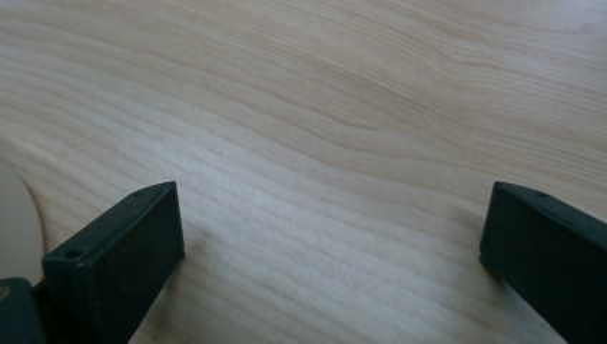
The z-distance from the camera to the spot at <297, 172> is 11 cm.
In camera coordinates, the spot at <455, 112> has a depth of 12 cm.
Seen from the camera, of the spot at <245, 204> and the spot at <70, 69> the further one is the spot at <70, 69>.
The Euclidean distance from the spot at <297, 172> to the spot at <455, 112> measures 7 cm.
